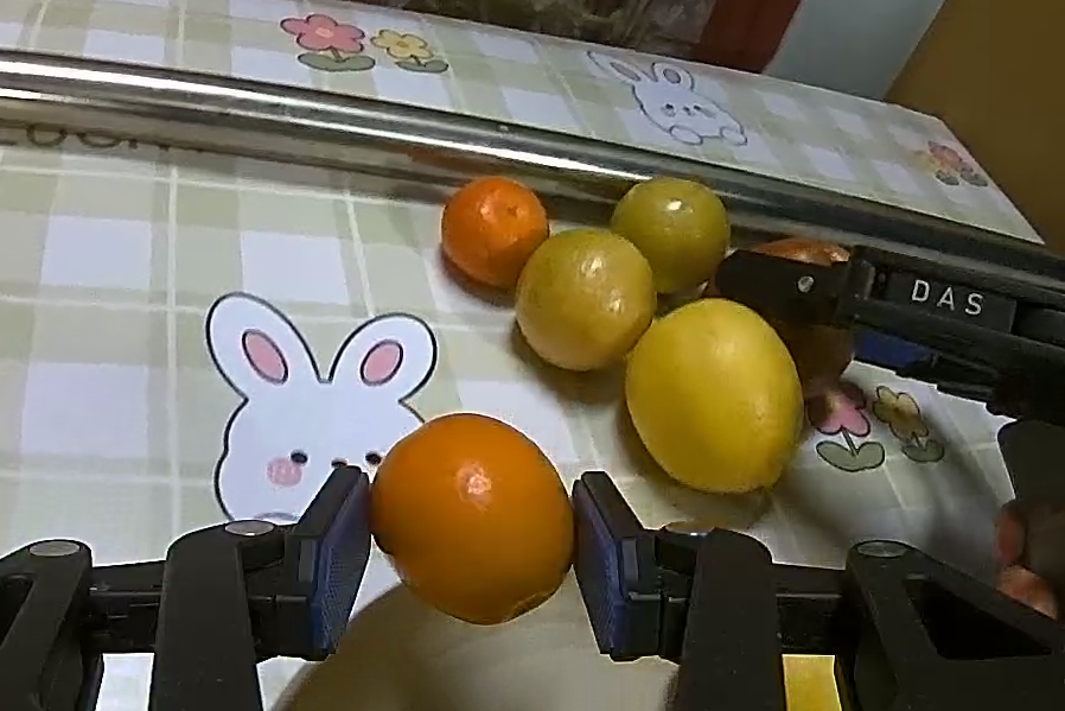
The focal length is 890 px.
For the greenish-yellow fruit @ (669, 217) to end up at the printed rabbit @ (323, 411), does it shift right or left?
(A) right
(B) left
B
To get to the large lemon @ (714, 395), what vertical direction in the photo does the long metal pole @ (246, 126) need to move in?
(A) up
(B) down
B
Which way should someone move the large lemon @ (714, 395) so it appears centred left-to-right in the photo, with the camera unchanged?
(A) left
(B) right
A
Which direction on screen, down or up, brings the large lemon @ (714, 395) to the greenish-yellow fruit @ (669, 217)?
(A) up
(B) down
A
